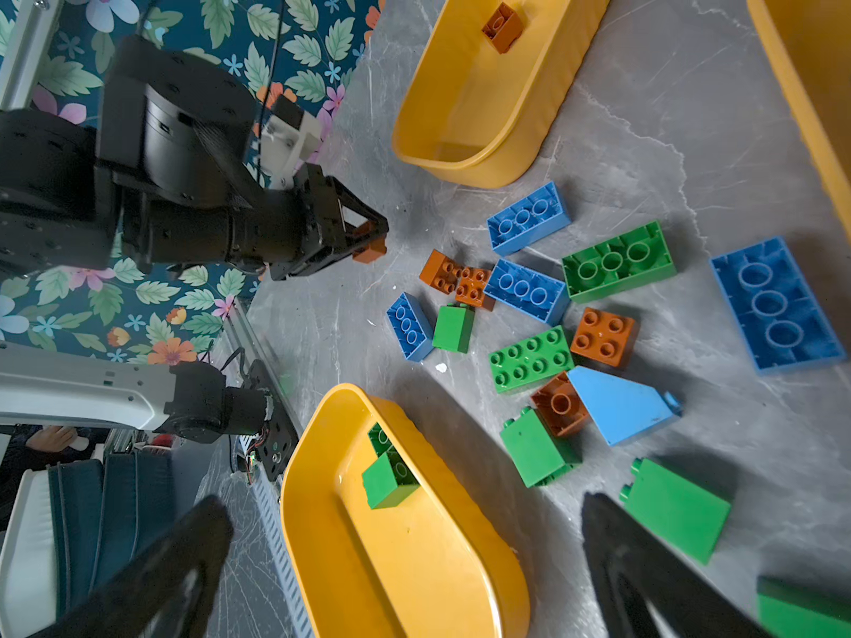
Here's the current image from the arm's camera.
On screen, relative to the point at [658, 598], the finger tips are higher.
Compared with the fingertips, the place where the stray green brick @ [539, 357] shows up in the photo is higher.
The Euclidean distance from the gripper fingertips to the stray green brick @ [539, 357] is 20.3 centimetres.
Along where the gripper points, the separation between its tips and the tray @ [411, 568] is 12.4 centimetres.
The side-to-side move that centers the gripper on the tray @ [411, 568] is 1.3 centimetres right.
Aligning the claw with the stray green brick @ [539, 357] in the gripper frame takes 10.7 centimetres right and 6.4 centimetres down.
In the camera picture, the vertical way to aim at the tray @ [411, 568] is down.
